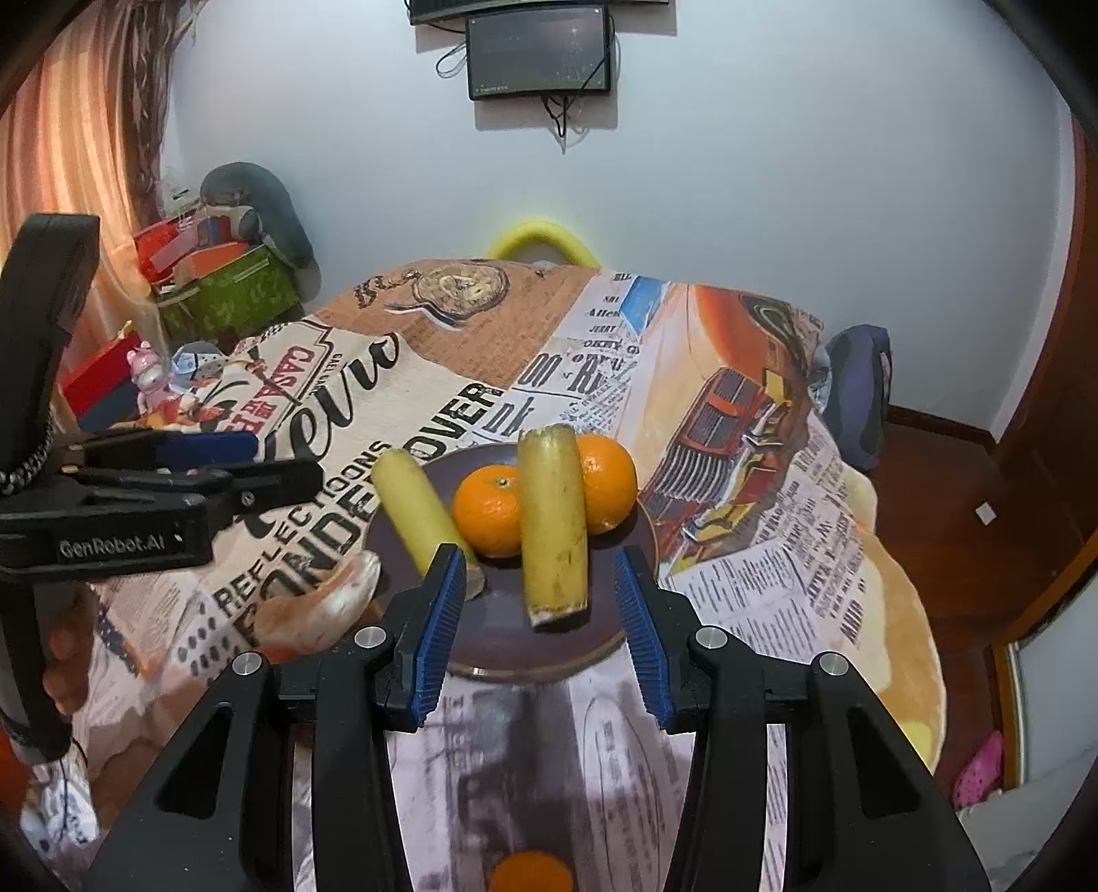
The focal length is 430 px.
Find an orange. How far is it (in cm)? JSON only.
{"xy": [486, 499], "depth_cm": 26.1}
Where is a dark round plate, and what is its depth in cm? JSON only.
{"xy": [497, 646], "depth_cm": 22.4}
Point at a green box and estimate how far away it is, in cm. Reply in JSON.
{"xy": [241, 296], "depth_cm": 117.7}
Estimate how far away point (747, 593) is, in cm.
24.6
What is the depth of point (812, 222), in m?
0.931
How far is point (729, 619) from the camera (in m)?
0.233
